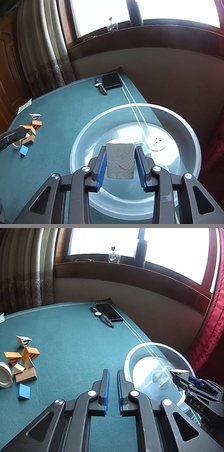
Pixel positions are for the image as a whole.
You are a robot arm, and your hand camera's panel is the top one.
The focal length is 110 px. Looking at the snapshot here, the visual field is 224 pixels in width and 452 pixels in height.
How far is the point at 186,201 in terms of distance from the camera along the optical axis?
0.036 m

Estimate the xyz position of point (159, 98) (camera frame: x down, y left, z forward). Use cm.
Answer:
(-7.9, -26.1, 55.0)

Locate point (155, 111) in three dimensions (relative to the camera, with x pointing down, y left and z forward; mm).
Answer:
(-2, -99, 231)

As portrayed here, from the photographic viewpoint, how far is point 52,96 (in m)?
0.534

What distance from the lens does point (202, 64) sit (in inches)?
11.88

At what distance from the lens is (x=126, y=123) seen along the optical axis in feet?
0.814

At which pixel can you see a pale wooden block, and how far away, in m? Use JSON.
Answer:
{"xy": [120, 159], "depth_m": 0.102}

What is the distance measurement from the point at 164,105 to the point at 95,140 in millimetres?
481

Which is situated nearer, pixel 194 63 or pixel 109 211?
pixel 109 211

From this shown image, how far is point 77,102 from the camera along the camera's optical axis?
391 millimetres

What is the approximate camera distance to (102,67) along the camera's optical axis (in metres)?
0.648

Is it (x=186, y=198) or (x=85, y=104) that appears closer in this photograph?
(x=186, y=198)

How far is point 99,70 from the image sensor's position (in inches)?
26.70

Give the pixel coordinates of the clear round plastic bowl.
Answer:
(182, 124)

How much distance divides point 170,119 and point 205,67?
0.373 meters

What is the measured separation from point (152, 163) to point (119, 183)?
0.096 meters

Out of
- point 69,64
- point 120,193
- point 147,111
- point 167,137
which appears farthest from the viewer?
point 69,64

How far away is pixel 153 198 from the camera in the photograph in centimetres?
11.0

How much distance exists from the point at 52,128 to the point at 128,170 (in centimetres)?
30.3
